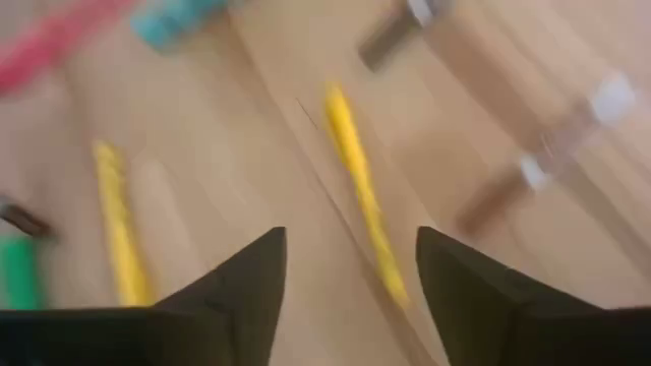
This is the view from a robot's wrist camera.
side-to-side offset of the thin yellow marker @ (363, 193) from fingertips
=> Right 1.4 centimeters
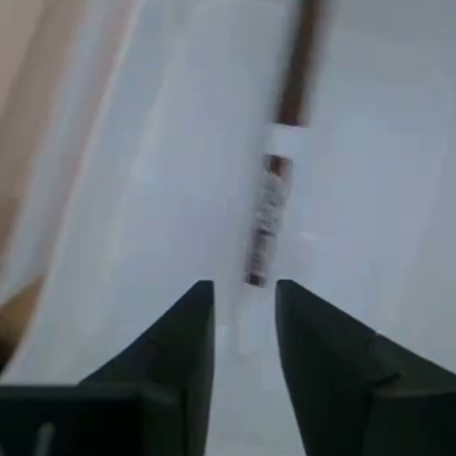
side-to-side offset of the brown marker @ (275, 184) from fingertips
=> Right 1.8 centimeters
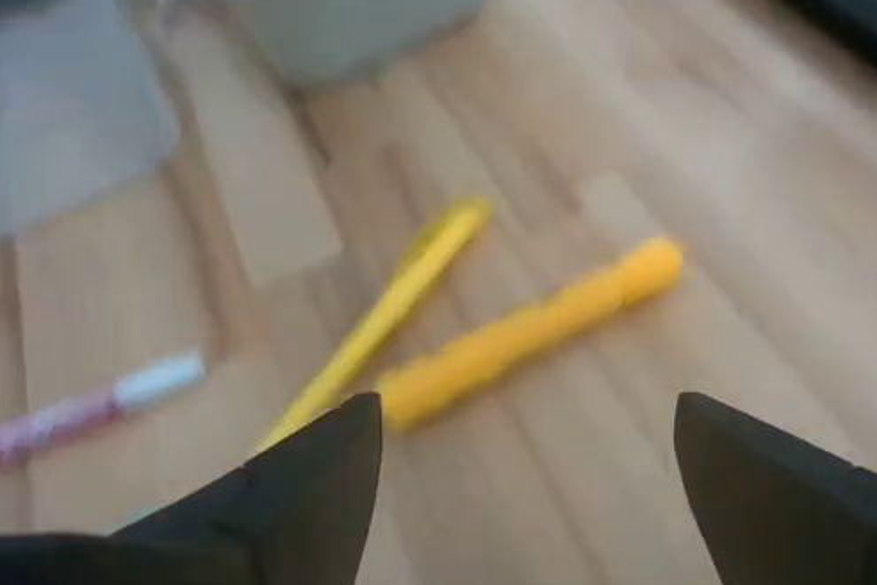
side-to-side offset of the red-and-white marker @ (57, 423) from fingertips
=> Left 16.2 centimeters
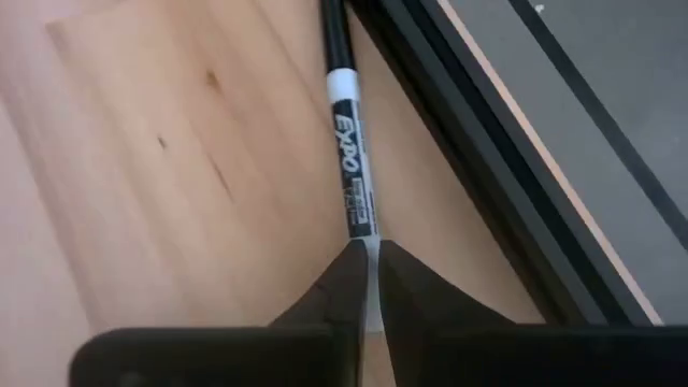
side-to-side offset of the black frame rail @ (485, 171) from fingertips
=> Right 4.0 centimeters
